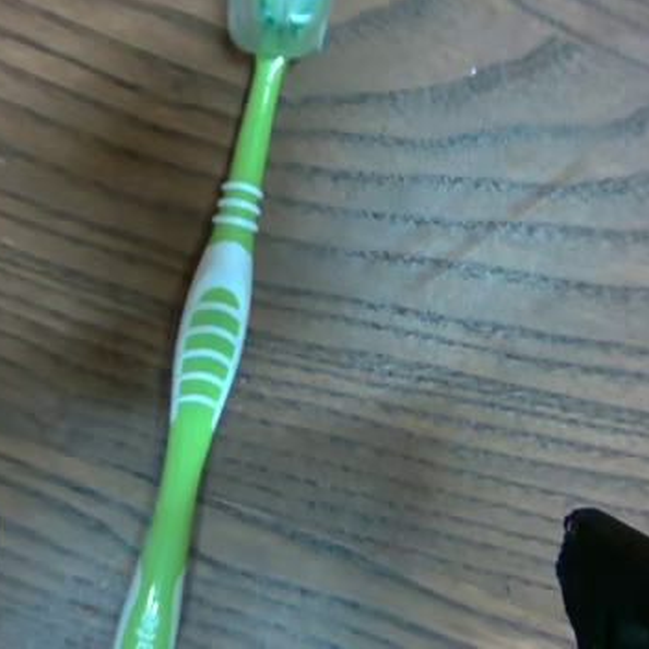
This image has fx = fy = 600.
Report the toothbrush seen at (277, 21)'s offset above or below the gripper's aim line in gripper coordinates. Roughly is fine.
Up 7 centimetres.

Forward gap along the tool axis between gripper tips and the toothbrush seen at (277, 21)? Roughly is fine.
5 centimetres.

